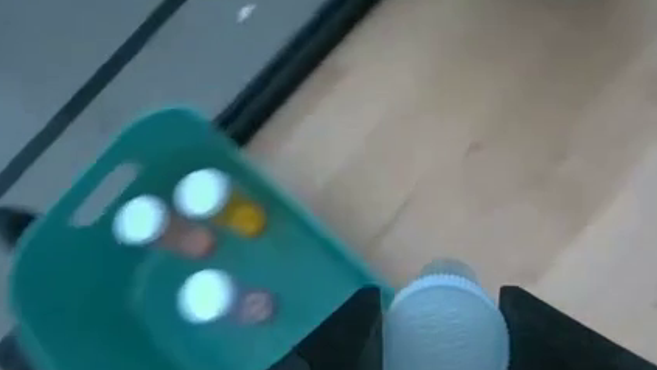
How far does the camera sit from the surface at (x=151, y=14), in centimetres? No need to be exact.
169

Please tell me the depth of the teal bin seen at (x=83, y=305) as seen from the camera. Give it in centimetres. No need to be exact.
31

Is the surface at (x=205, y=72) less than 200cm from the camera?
Yes

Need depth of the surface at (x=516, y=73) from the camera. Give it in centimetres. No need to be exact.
31

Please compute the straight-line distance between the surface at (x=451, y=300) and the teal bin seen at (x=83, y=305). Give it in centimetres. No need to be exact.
28

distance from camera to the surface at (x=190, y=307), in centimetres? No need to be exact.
26

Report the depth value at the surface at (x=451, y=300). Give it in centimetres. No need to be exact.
9

